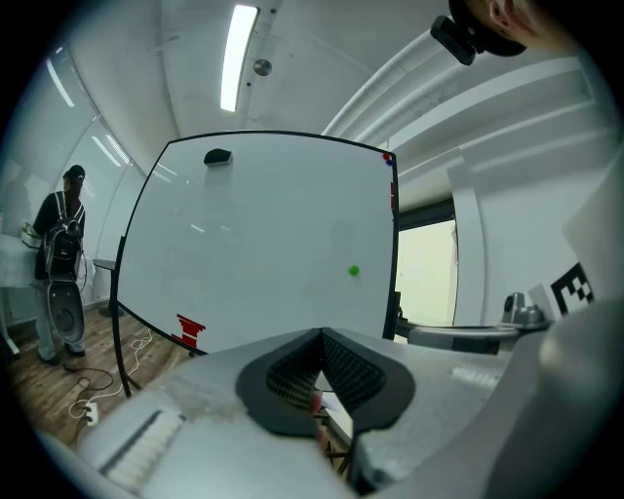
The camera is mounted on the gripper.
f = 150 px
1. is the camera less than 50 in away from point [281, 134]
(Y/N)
Y
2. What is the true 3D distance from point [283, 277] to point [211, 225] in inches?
My estimate is 12 in.
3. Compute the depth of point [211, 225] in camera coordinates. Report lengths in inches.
Somewhere near 17 in.
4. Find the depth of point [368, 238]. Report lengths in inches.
Looks like 18 in.
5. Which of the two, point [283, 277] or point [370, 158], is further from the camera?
Point [370, 158] is more distant.
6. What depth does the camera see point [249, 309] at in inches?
It's roughly 16 in from the lens.
